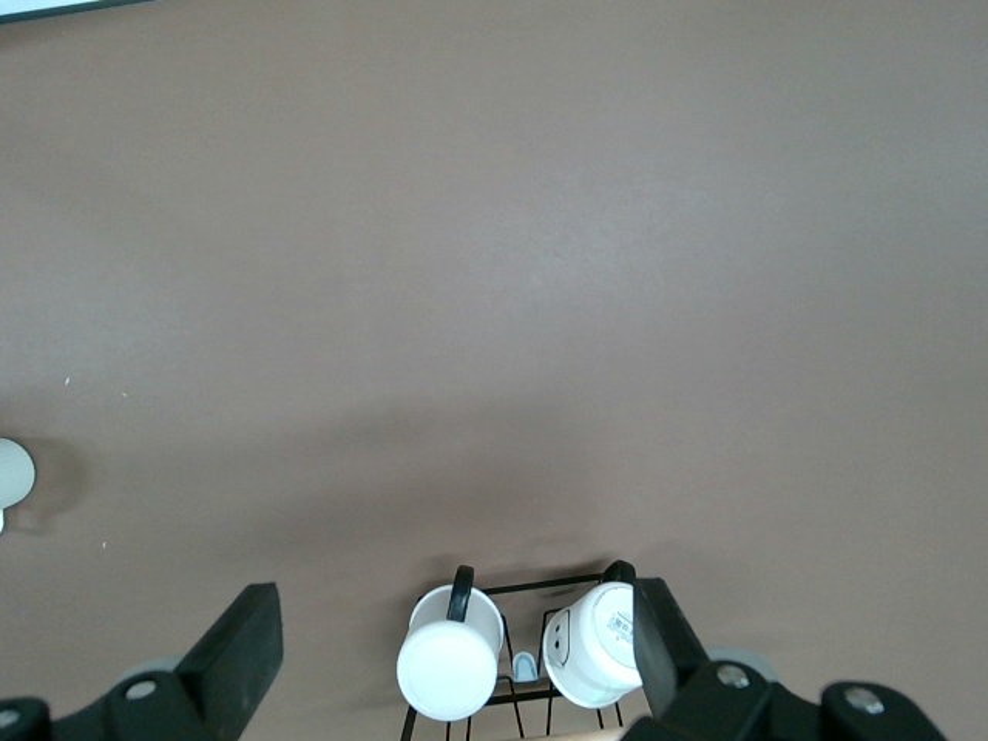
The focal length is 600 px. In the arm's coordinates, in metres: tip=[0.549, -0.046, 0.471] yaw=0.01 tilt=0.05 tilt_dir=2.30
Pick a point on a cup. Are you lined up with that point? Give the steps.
Cup: at (448, 659)
Going straight down, the gripper lands at: (498, 394)
Error right in the image ≈ -0.042 m
Error up in the image ≈ -0.211 m
Image right, in the arm's axes = (cos(yaw), sin(yaw)) = (cos(0.01), sin(0.01)) = (1.000, 0.010)
Image up, in the arm's axes = (-sin(yaw), cos(yaw)) = (-0.010, 1.000)
Move = error right × image right + error up × image up = -0.042 × (1.000, 0.010) + (-0.211) × (-0.010, 1.000) = (-0.040, -0.211) m
New position = tip + move = (0.549, -0.046) + (-0.040, -0.211) = (0.509, -0.257) m
Length of the move = √((-0.040)² + (-0.211)²) = 0.215 m
Lined up (within 0.02 m)? 0.215 ≥ 0.02, so no
